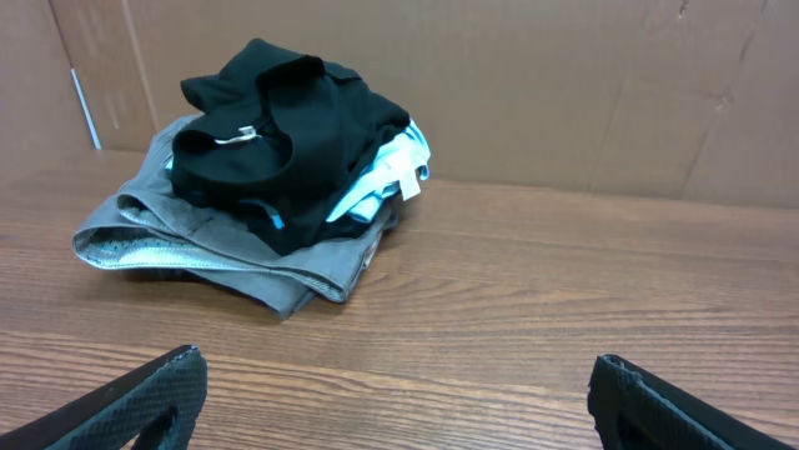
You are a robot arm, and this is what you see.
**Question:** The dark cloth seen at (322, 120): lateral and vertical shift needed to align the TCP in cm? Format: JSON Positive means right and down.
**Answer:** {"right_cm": -6.6, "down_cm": -0.1}

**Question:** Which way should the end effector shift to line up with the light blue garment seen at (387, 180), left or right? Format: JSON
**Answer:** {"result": "left"}

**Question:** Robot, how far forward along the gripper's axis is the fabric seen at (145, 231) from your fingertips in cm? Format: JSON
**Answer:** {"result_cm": 23.3}

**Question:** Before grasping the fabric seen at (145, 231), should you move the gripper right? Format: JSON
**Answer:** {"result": false}

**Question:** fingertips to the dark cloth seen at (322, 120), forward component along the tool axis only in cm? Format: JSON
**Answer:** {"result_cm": 27.6}

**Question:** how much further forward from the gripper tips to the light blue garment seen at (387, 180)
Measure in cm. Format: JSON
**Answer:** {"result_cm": 29.4}

